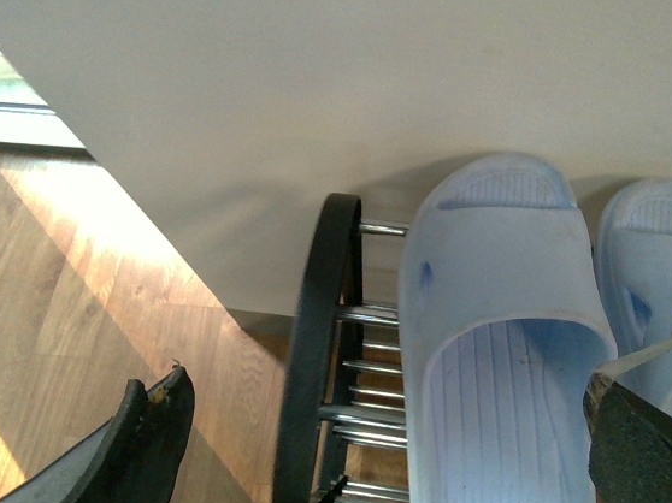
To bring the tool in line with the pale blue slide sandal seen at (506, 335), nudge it right.
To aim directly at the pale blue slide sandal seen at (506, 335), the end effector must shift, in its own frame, down.
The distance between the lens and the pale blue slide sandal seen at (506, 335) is 0.260 m.
